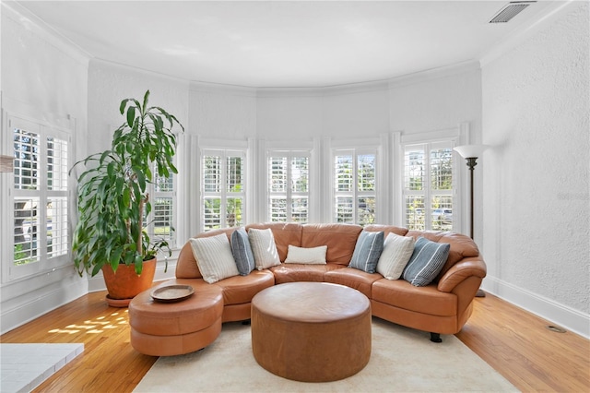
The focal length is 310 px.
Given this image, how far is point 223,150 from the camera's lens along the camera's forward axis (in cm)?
501

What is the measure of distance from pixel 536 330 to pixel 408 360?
1.45 m

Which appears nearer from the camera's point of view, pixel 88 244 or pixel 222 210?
pixel 88 244

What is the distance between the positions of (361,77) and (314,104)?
856 mm

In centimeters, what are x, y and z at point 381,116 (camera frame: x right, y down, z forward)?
(136, -126, 492)

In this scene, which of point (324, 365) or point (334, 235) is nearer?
point (324, 365)

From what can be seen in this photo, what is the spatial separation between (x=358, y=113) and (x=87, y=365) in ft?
14.9

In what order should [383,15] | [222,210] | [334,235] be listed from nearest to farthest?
[383,15] → [334,235] → [222,210]

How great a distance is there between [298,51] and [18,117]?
3.00 meters

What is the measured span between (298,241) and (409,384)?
2257 mm

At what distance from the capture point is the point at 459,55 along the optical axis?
403cm

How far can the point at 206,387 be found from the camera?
2.06m

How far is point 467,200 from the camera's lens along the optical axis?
421 centimetres

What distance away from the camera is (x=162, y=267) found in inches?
180

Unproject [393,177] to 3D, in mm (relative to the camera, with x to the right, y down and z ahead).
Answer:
(1509, -290, 4801)

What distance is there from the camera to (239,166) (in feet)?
16.7

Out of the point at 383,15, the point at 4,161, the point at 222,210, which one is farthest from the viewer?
the point at 222,210

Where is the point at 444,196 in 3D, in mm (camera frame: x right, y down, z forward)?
(2126, 7, 4434)

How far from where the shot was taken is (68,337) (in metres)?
2.78

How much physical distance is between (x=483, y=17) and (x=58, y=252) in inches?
205

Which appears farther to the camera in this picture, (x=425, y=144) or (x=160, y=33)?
(x=425, y=144)

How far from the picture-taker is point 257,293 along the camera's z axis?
279 centimetres

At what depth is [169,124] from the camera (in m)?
4.67
